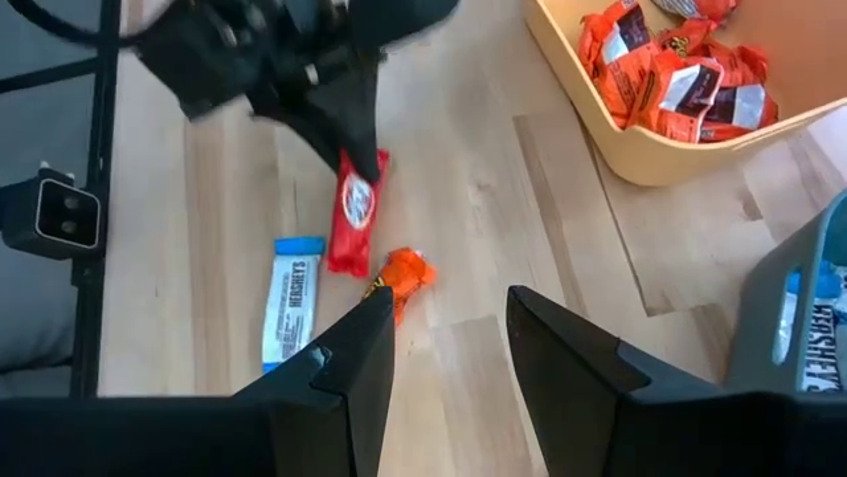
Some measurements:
Question: Would shifting the orange bin at (x=792, y=27) to the right be the way to align it with the stationary gripper? Write 1 for yes and 0 for no.
Answer: 0

Question: In the camera image, which side of the hand is the orange candy packet at (x=616, y=51) on: right or left?
Answer: right

Question: Is a 0.4 meters forward movement of the gripper going to undershoot the orange bin at (x=792, y=27) with the fingertips? Write 1 for yes and 0 for no.
Answer: 0

